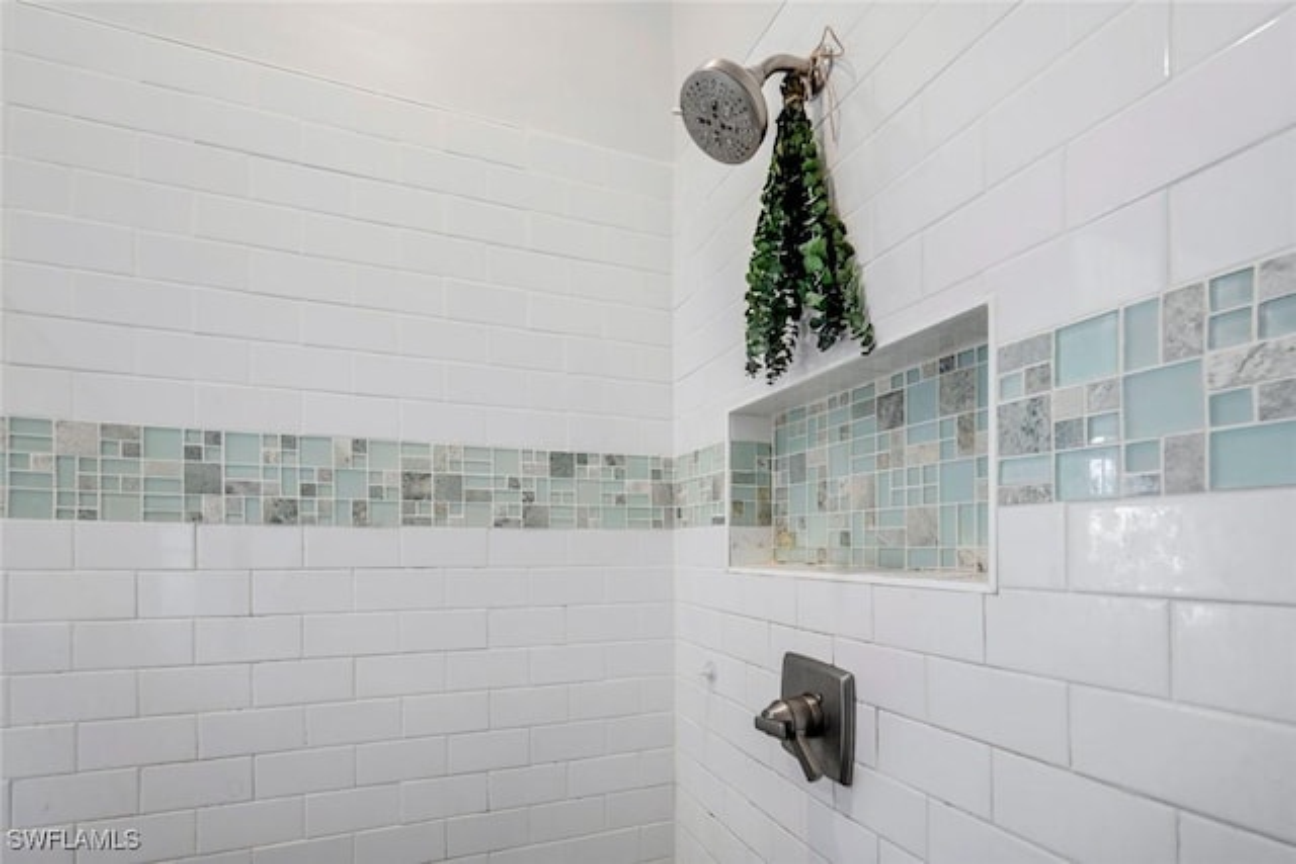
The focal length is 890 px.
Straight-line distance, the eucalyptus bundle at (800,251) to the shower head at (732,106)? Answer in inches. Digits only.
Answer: 8.5
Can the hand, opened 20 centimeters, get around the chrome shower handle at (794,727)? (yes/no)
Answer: Yes.
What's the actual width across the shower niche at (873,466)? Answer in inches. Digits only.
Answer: 17.3
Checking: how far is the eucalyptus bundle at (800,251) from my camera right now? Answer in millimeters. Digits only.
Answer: 1235
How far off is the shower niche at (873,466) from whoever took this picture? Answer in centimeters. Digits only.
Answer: 129.6
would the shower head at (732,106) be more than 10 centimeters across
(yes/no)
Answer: Yes.
